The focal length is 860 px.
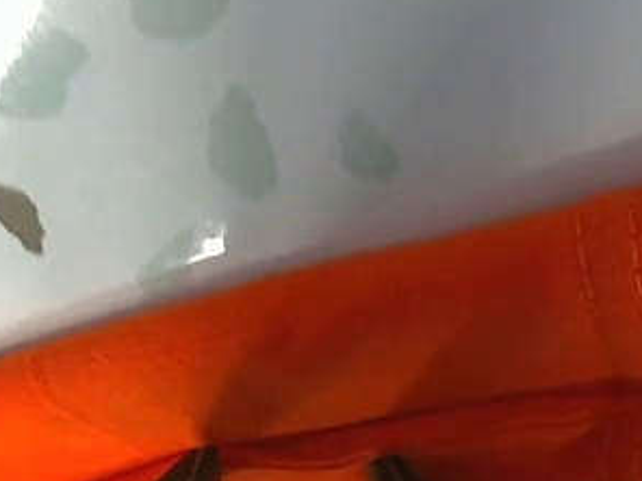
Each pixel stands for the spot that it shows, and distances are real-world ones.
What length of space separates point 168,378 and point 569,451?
0.209 feet

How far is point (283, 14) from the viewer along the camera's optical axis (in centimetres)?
10.3

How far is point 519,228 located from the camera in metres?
0.115

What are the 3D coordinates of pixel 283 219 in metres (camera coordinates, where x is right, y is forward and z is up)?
(-0.005, 0.120, 0.003)

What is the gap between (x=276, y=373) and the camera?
0.434ft

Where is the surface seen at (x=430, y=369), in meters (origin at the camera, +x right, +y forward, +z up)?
(0.017, 0.128, -0.020)

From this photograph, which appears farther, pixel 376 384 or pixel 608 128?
pixel 376 384

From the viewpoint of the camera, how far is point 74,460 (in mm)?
148

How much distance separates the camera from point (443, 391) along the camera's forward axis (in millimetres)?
130

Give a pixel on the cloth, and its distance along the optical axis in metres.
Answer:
[456, 330], 0.124 metres

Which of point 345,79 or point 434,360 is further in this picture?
point 434,360

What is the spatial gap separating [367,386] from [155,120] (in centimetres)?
5.1

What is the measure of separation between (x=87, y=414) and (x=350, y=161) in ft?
0.214

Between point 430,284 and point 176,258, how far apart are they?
3.7cm

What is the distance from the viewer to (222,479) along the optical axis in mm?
143

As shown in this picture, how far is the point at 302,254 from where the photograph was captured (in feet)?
0.404

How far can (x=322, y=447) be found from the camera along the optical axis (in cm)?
13.8
